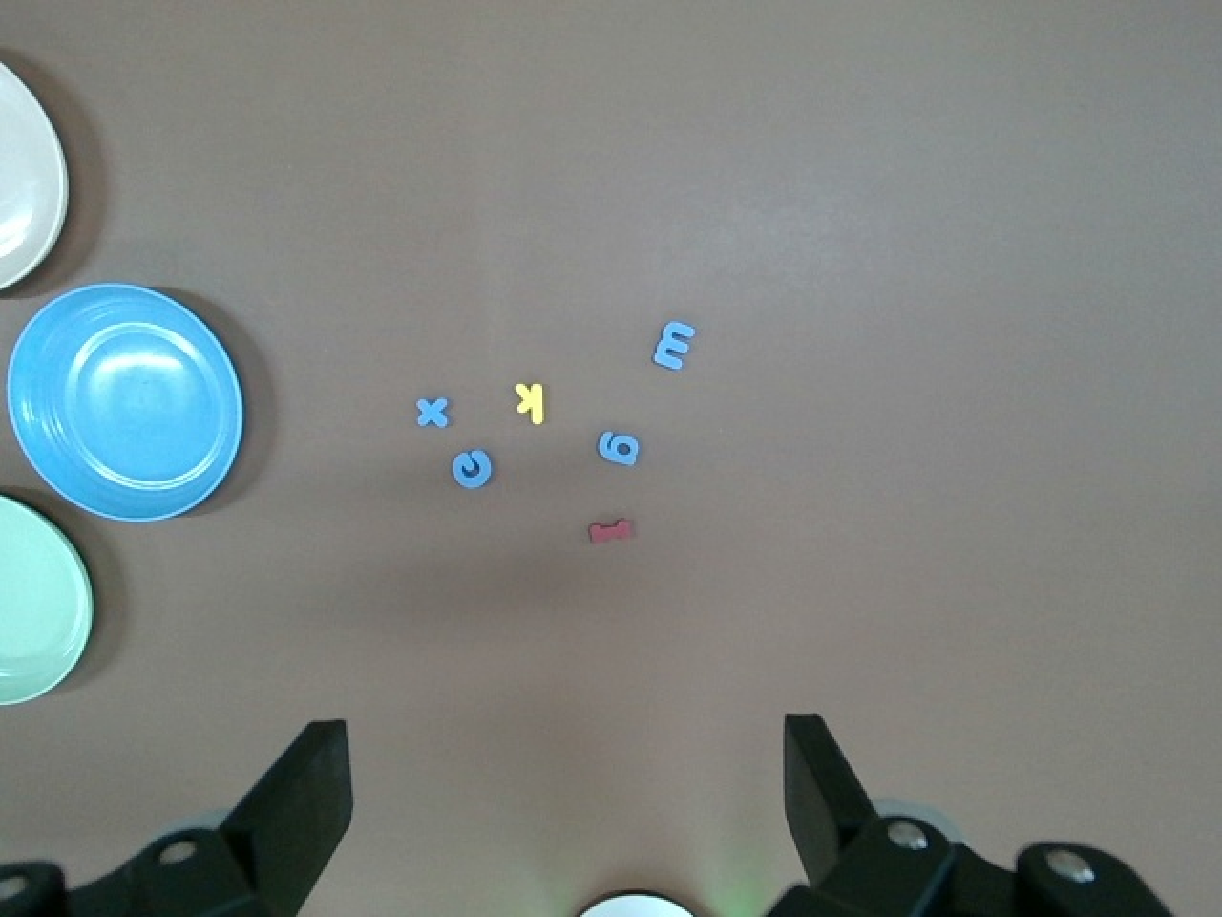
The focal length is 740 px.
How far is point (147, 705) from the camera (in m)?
0.686
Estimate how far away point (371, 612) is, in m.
0.661
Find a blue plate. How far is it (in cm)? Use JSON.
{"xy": [125, 396], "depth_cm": 62.7}
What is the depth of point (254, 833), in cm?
11.3
